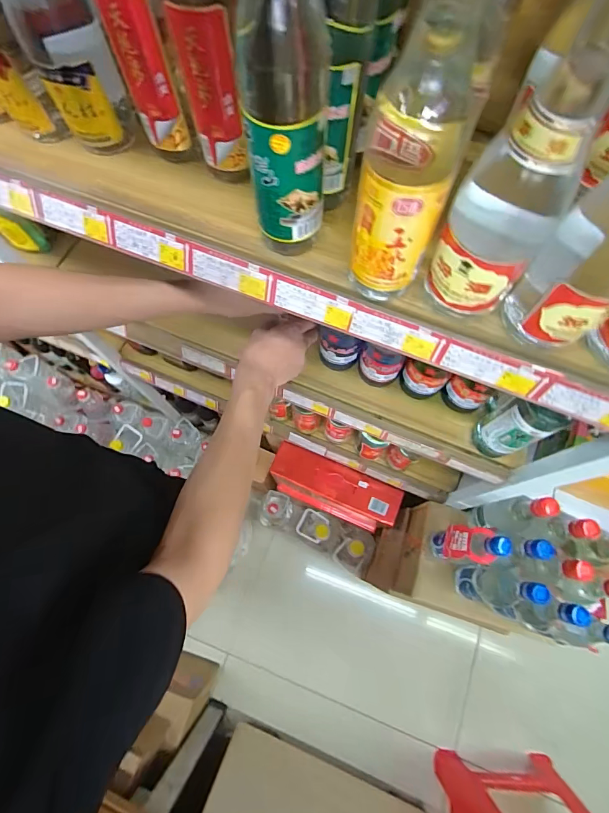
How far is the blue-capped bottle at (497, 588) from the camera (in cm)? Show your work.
Edges: (455, 584), (550, 591)
Physical size ≈ 16.8 cm
Size in the image = √((550 - 455)² + (591 - 584)²) = 95 px
Focal length ≈ 400 px
Distance from the camera = focal length × physical size / size in the image = 400 × 16.8 / 95 = 70.7 cm
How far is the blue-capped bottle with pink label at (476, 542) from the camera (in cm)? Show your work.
Edges: (431, 538), (512, 551)
Physical size ≈ 14.9 cm
Size in the image = √((512 - 431)² + (551 - 538)²) = 82 px
Distance from the camera = focal length × physical size / size in the image = 400 × 14.9 / 82 = 72.7 cm
